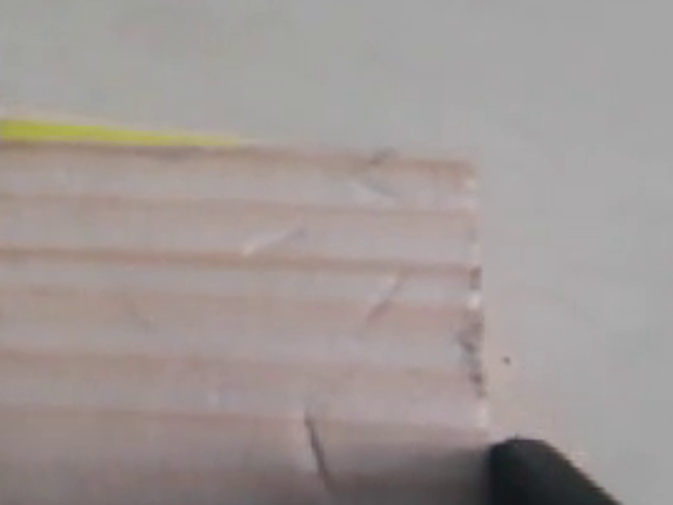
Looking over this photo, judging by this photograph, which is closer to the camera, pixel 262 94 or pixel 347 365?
pixel 347 365

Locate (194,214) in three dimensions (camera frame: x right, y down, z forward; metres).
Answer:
(-0.013, -0.003, 0.111)

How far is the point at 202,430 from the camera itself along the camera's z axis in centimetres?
10.7

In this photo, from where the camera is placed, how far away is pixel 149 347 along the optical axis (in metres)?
0.108

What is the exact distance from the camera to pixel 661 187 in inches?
12.94

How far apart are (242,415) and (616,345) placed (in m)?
0.229

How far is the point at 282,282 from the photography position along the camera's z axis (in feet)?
0.362

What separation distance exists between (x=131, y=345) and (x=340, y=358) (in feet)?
0.060

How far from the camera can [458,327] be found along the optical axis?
0.112m

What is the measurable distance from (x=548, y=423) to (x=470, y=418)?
0.212 m

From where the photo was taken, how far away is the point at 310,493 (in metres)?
0.107

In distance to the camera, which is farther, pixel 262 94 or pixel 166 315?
pixel 262 94

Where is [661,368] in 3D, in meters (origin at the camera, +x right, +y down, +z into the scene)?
(0.080, 0.029, 0.323)

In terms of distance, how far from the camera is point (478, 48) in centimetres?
32.5

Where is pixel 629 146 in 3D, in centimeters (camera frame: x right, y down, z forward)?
(7.4, -2.7, 32.9)

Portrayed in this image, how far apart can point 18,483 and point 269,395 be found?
0.023 m

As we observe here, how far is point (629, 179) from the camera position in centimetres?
32.8

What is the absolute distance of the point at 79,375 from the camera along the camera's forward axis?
0.349 ft

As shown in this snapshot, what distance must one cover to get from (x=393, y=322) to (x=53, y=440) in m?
0.031

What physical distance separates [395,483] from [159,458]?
2.0 cm
